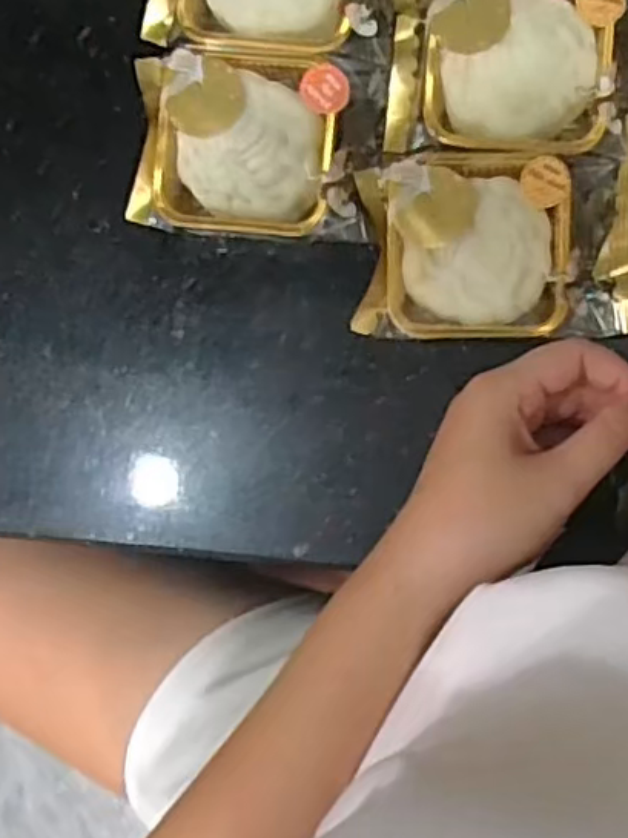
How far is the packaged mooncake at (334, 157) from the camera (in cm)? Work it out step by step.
Edge pixels: (125, 217), (365, 217)
True size ~ 12.4 cm
Apparent size = 365 - 125 = 240 px
Focal length ~ 860 px
Distance from the camera = focal length * true size / apparent size = 860 * 12.4 / 240 = 44.4 cm
